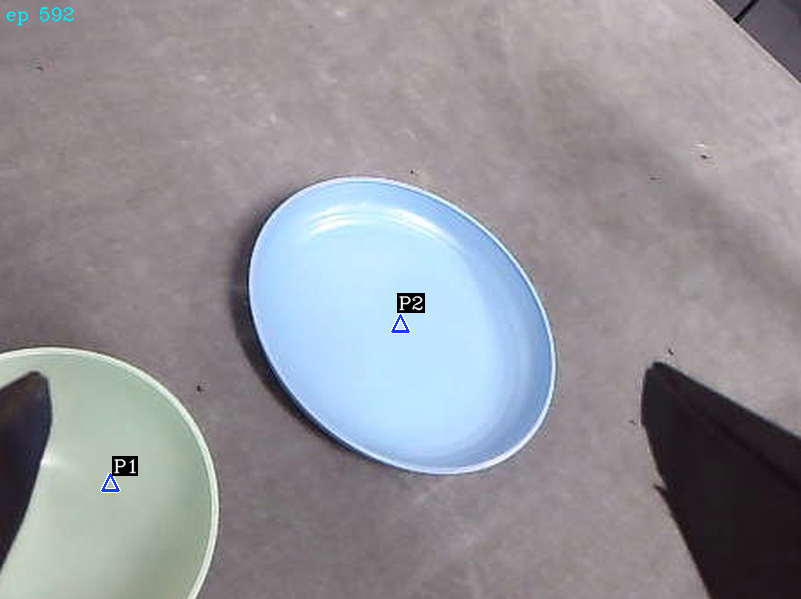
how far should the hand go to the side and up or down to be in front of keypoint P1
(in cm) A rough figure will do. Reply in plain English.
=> The move is 11 cm left and 18 cm down.
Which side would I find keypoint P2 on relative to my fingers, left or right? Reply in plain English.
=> Should be right.
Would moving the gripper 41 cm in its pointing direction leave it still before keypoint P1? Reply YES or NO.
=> NO.
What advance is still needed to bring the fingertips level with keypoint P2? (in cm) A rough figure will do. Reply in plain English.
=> About 33 cm.
